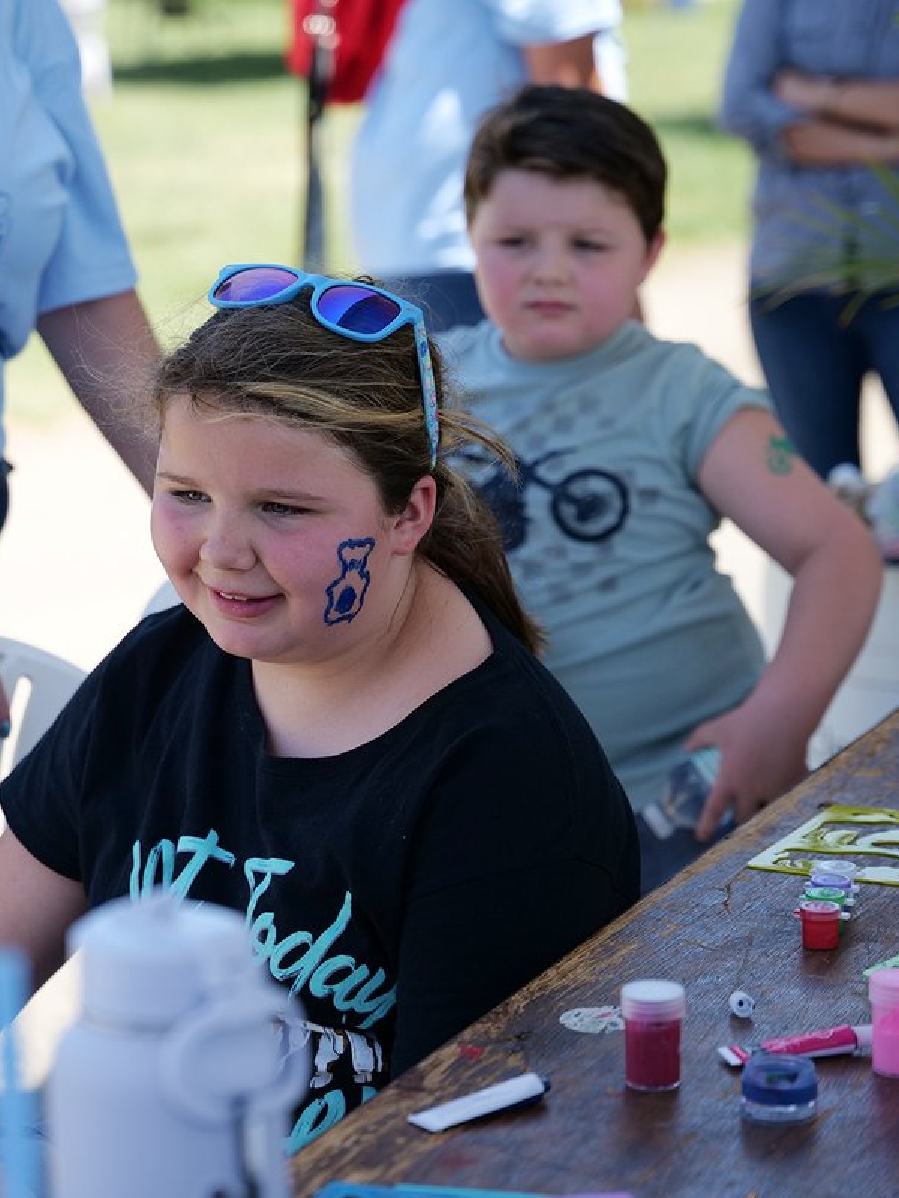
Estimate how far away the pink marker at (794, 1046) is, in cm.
153.7
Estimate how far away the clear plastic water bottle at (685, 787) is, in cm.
219.2
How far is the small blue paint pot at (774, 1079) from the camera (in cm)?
148.1
